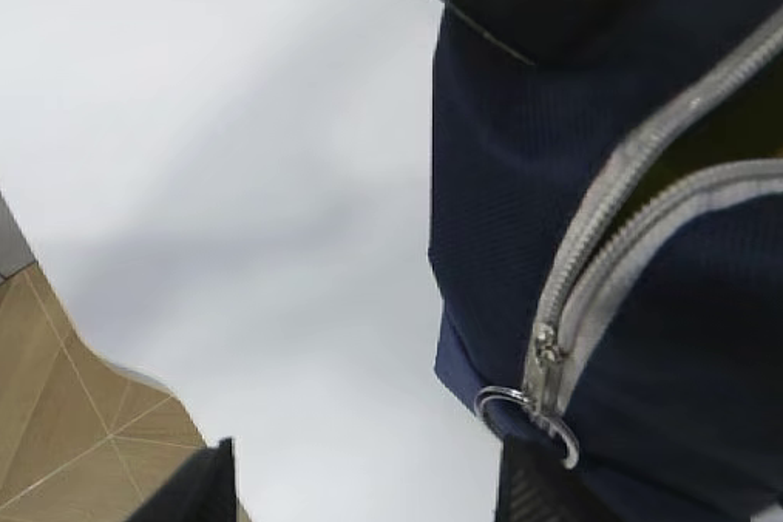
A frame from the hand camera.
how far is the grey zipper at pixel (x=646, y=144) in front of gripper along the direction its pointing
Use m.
0.029 m
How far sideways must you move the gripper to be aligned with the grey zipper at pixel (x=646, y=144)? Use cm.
Right 4.9 cm
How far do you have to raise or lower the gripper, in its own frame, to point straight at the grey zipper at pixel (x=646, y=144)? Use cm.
Up 4.9 cm
